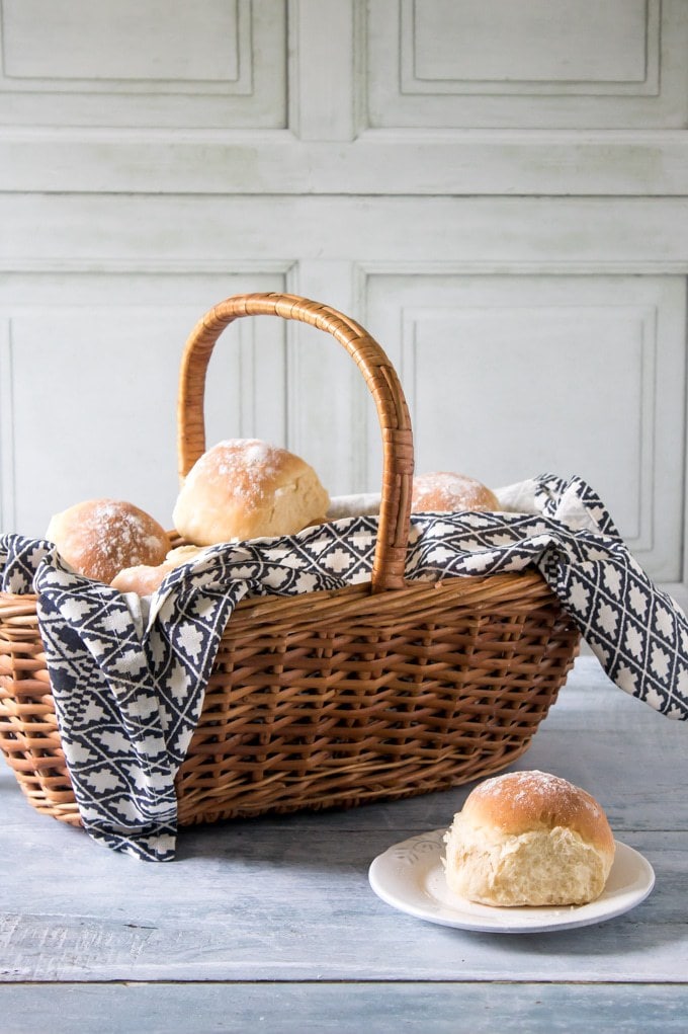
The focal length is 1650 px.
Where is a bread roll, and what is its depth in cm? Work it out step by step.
Position in the image: (529, 843)
Edges: (446, 845), (611, 841)
Size in pixels = √((611 - 446)² + (845 - 841)²) = 165 px
Actual size ≈ 9.3 cm
Depth = focal length · actual size / size in pixels = 1650 · 9.3 / 165 = 93.0 cm
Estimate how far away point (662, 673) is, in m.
1.11
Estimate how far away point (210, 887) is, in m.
0.97
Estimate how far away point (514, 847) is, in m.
0.92
